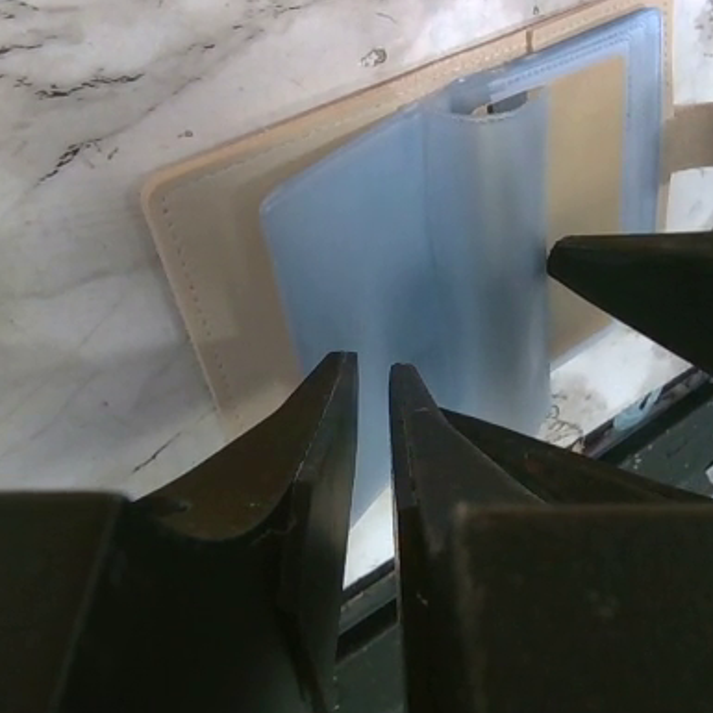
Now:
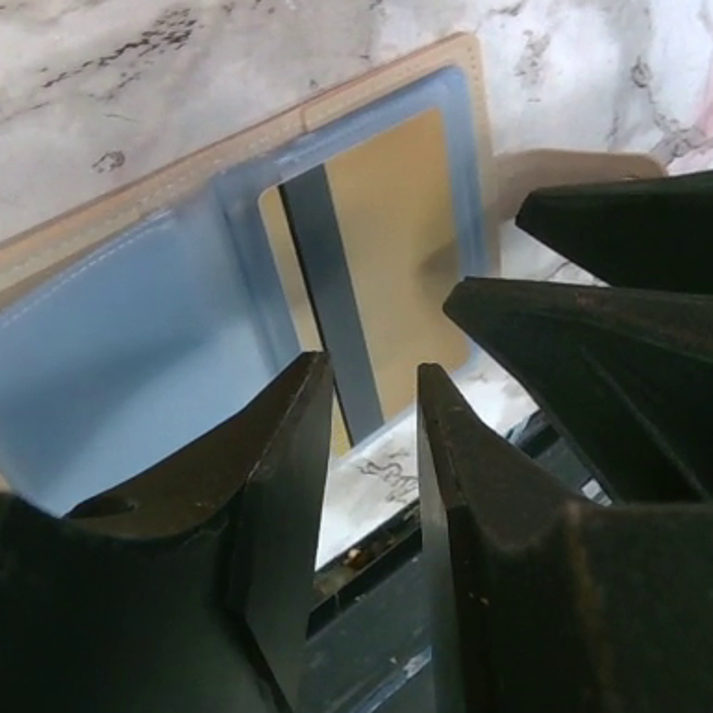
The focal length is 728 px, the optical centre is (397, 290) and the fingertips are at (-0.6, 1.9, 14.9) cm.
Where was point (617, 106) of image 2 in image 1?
out of view
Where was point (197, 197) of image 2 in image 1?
[438, 99]
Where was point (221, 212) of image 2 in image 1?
[454, 116]
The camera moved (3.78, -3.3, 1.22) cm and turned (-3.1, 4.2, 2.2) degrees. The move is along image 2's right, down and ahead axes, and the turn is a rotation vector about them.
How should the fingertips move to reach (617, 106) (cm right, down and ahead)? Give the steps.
Same point in image 1: out of view, so can't triangulate
Depth ≈ 25.0 cm
Right of the camera = (x - centre x) × depth / focal length = (617 - 397) × 25.0 / 728 = 7.6 cm
Down from the camera = (y - centre y) × depth / focal length = (106 - 290) × 25.0 / 728 = -6.3 cm
From the fingertips = (right, down, depth) - fingertips = (7.6, -6.3, 25.0) - (-0.6, 1.9, 14.9) = (8.2, -8.2, 10.1) cm
Is that point where the fingertips would close? no
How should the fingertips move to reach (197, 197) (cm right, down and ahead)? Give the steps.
Same point in image 1: (438, 99)
Lens distortion: small
With the camera's turn undone = (438, 99) rotated by (3.1, -4.2, -2.2) degrees = (377, 56)
Shift in x = 377 - 197 = 180 px
Pixels from centre = 377 - 397 = -20 px
Depth = (focal length × move right - pixels from centre × move ahead) / shift = (728 × 3.78 - (-20) × 1.22) / 180 = (2751.84 - (-24.4)) / 180 = 2776.24 / 180 = 15.4 cm
Right of the camera = (x - centre x) × depth / focal length = (197 - 397) × 15.4 / 728 = -4.2 cm
Down from the camera = (y - centre y) × depth / focal length = (197 - 290) × 15.4 / 728 = -2.0 cm
From the fingertips = (right, down, depth) - fingertips = (-4.2, -2.0, 15.4) - (-0.6, 1.9, 14.9) = (-3.6, -3.9, 0.5) cm
Is that point where the fingertips would close? no
